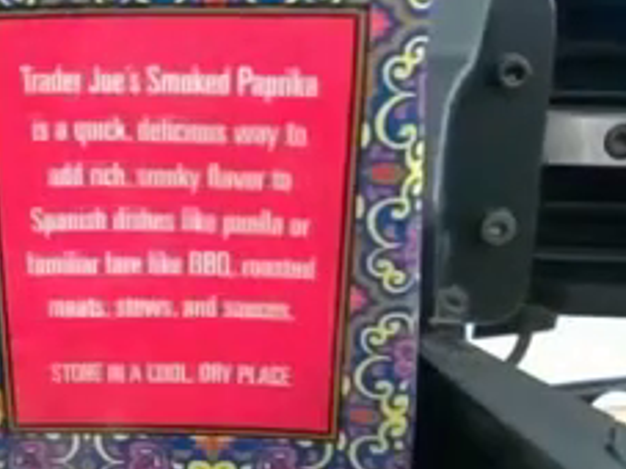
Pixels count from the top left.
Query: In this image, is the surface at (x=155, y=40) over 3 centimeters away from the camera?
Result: yes
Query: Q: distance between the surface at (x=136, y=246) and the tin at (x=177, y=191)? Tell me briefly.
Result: They're about 0.6 centimeters apart.
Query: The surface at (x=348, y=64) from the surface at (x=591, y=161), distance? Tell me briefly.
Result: Straight line: 10.3 centimeters.
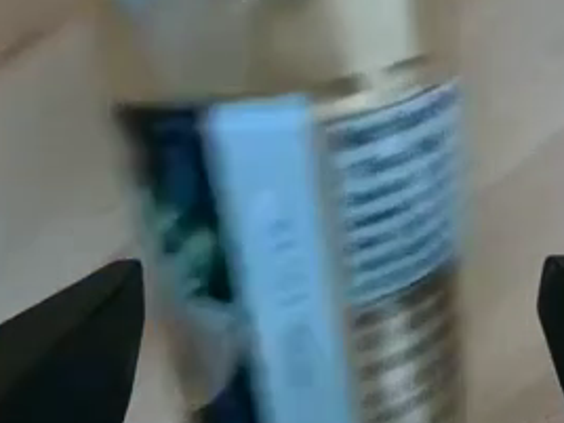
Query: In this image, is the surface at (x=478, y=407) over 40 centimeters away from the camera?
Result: no
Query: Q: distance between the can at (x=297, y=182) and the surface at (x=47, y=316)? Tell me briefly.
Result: They're about 3.6 centimeters apart.
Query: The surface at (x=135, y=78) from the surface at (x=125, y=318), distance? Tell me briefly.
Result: Straight line: 3.4 centimeters.
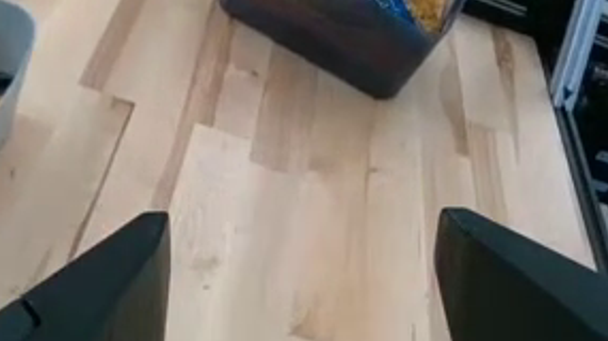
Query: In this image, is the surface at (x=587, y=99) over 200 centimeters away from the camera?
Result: no
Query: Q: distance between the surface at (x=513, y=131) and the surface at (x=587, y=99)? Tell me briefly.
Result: They're about 22.4 centimeters apart.
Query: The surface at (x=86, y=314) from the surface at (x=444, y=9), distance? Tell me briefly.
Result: Straight line: 50.9 centimeters.
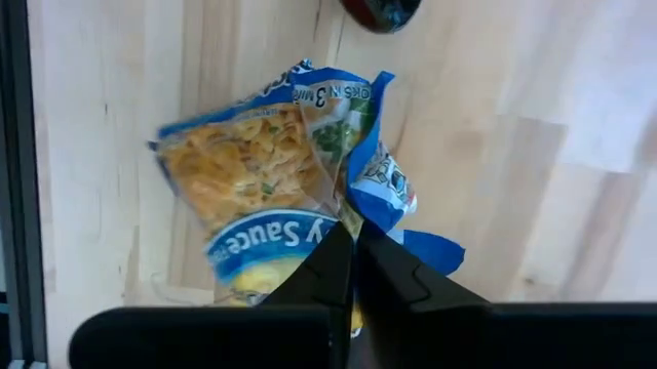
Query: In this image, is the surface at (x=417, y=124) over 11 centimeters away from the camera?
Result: yes
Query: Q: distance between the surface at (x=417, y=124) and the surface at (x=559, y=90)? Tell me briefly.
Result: They're about 7.6 centimeters apart.
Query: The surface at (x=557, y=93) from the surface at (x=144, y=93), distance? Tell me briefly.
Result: Straight line: 21.2 centimeters.
